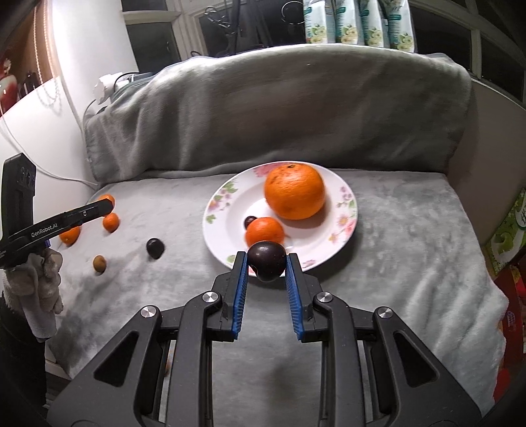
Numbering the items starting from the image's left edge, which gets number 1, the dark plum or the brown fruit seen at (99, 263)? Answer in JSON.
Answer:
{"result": "the brown fruit"}
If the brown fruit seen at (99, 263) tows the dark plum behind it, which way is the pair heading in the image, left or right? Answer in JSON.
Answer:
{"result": "left"}
